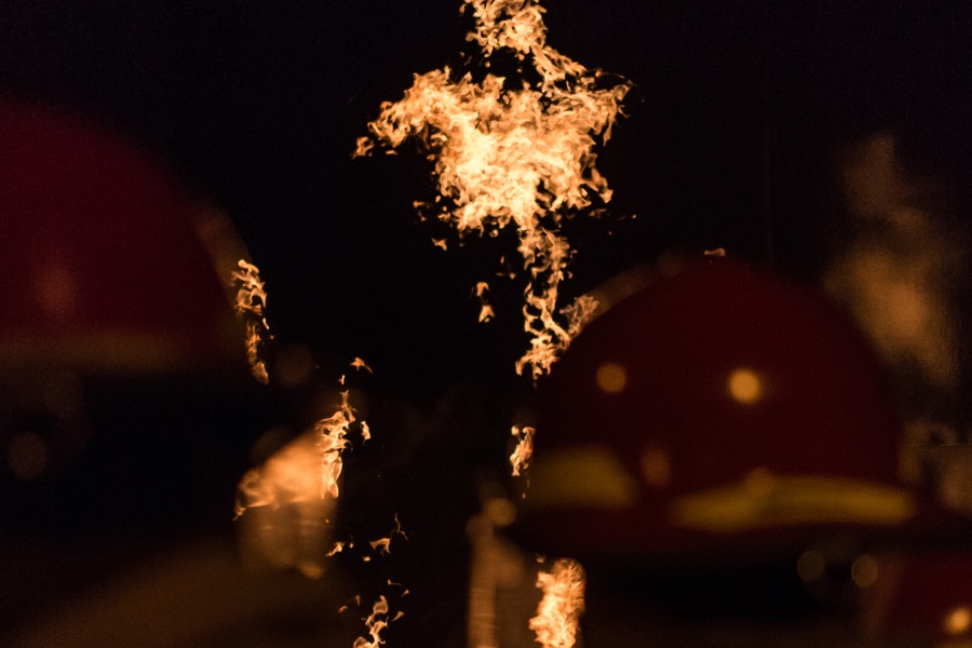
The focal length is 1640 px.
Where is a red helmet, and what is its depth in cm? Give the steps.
Pixel: (715, 424)
Opposite edges: (537, 439), (893, 408)
Size in pixels = sqrt((893 - 537)**2 + (439 - 408)**2) = 357 px
Physical size ~ 23.1 cm
Depth = focal length * physical size / size in pixels = 1640 * 23.1 / 357 = 106.1 cm
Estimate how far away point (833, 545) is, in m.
1.00
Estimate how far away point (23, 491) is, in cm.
77.8
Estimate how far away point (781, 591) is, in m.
1.01
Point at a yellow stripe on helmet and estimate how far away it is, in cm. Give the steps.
Pixel: (791, 503)
Opposite edges: (670, 509), (915, 500)
Size in pixels = sqrt((915 - 670)**2 + (509 - 500)**2) = 245 px
Physical size ~ 15.4 cm
Depth = focal length * physical size / size in pixels = 1640 * 15.4 / 245 = 103.1 cm
